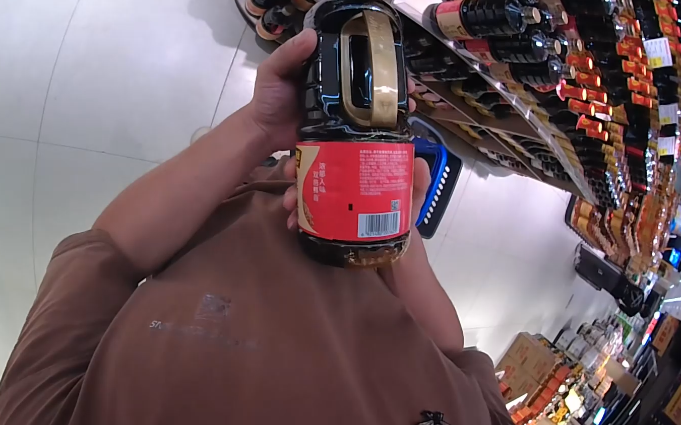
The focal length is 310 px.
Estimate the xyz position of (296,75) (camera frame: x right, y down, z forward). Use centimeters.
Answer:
(-3.4, -11.5, 23.9)

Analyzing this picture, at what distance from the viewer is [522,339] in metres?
5.113

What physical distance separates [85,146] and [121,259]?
128.7 centimetres

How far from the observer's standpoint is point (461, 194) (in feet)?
7.415

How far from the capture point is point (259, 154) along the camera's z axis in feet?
0.976

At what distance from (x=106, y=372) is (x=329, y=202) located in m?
0.186

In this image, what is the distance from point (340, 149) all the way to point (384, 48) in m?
0.082

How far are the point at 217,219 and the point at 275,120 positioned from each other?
0.525 feet

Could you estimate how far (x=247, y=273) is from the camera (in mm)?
233

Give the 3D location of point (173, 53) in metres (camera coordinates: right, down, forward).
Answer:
(-0.712, -0.738, 1.105)

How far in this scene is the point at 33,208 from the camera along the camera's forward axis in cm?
103.3

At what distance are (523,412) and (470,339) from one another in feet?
4.523

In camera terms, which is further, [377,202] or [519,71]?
[519,71]

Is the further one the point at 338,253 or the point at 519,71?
the point at 519,71

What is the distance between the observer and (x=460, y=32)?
22.98 inches

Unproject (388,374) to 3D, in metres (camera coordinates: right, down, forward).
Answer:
(0.036, 0.113, 0.195)

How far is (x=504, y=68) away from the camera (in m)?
0.680

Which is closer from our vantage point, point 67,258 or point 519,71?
point 67,258

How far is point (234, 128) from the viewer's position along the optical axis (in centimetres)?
27.1

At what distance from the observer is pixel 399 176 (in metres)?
0.226

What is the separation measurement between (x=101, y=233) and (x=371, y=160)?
25.6 centimetres
